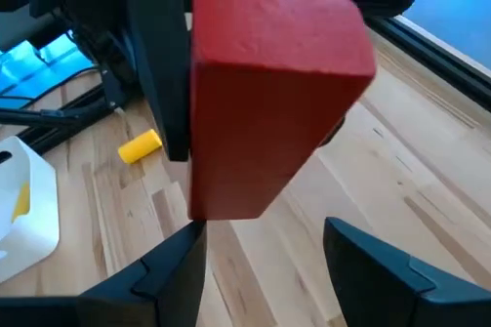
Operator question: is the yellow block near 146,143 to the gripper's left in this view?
Yes.

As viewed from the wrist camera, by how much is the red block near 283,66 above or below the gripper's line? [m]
up: 0.054

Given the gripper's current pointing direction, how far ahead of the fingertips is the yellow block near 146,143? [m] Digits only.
0.375

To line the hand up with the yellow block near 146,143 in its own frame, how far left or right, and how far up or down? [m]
left: 0.150, down: 0.066

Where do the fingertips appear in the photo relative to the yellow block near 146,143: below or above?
Below.

